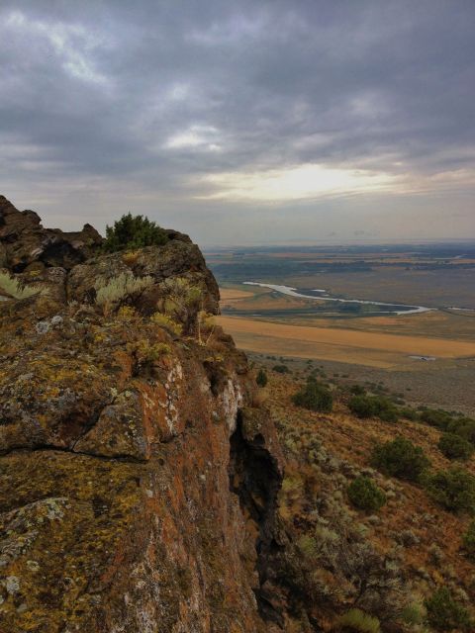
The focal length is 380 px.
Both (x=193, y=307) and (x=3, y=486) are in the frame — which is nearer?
(x=3, y=486)

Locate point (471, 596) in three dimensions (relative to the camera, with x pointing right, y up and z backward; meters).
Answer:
(9.23, -11.07, -14.90)

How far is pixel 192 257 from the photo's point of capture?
48.0 feet

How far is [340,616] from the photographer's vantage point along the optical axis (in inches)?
384

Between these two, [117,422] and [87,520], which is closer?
[87,520]

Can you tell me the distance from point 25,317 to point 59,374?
2357 millimetres

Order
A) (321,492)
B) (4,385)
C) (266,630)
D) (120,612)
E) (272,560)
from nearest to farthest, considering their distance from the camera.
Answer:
(120,612) → (4,385) → (266,630) → (272,560) → (321,492)

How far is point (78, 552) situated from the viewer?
3.34 meters

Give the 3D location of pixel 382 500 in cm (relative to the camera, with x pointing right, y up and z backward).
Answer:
(719, -915, -1873)

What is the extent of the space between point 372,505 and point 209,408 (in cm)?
1495

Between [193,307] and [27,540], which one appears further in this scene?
[193,307]

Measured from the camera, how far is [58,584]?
3.09 metres

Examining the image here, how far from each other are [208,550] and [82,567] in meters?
2.63

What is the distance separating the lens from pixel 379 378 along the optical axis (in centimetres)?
6700

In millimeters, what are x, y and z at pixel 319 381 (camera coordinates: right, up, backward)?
(11516, -9143, -53281)

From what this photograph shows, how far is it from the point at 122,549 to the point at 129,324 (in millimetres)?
3886

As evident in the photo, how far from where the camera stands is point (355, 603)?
10500 mm

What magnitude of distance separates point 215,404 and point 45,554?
16.4 ft

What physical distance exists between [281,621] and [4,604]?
7.47 m

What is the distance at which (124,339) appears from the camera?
6250 millimetres

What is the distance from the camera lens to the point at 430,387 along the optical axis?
6300cm

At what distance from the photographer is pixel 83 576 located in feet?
10.5

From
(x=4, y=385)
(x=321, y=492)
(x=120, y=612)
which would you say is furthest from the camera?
(x=321, y=492)
